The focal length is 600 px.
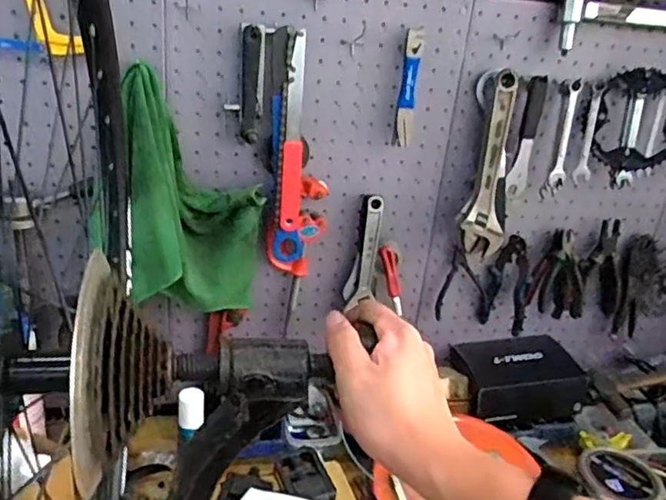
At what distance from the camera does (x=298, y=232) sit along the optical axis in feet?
3.148

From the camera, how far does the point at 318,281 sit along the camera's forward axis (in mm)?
1072

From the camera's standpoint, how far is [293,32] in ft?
2.791

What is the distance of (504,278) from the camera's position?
3.604ft

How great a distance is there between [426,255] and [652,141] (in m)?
0.420

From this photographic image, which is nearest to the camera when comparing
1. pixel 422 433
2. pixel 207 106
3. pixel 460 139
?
pixel 422 433

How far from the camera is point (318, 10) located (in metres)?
0.876

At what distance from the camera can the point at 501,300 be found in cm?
111.7

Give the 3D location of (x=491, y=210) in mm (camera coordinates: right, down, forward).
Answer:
(255, -64, 972)

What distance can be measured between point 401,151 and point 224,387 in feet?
2.189

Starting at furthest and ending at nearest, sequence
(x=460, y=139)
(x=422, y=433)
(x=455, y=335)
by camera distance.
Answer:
1. (x=455, y=335)
2. (x=460, y=139)
3. (x=422, y=433)

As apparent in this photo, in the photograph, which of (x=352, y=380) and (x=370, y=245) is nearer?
(x=352, y=380)

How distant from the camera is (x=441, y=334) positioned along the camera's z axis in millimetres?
1160

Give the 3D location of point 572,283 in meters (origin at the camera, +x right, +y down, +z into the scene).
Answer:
(0.439, 0.061, 1.104)

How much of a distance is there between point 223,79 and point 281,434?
58.7 centimetres

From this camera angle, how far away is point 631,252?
114.7 cm

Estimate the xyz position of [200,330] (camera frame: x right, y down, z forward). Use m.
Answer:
(-0.236, 0.143, 1.069)

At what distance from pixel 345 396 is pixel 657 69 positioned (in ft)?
2.813

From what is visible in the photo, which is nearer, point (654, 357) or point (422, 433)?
point (422, 433)

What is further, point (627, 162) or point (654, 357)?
point (654, 357)

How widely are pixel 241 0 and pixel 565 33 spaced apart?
49.0cm

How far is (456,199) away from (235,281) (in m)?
0.402

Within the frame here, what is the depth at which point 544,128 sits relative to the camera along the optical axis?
99.3 cm
